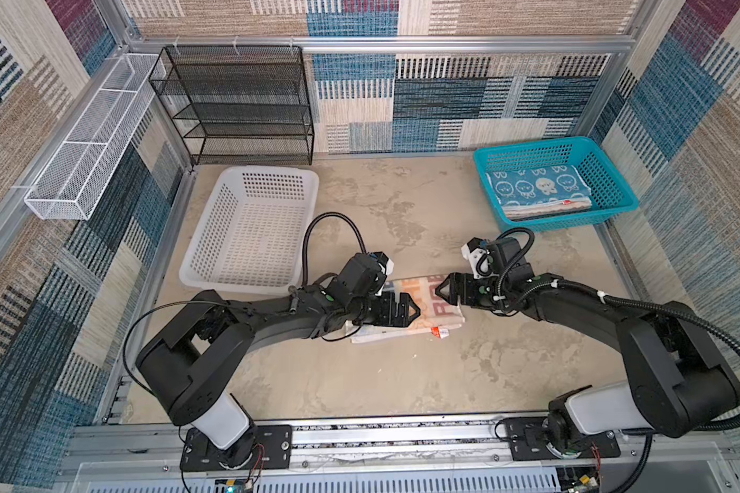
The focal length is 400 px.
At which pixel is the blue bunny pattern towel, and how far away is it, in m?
(544, 188), 1.099 m
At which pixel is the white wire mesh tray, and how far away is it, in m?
(120, 101), 0.871 m
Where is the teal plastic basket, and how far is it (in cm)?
(610, 195), 104.3 cm
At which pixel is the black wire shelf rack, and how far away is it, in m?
(230, 104), 1.119 m
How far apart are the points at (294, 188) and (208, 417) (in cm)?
62.3
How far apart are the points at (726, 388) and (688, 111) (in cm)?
59.1
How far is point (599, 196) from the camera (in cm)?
107.7
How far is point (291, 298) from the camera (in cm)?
59.9
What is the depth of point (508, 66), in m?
1.04
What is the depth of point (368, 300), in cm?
76.8
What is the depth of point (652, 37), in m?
0.91
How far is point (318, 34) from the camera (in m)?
0.96
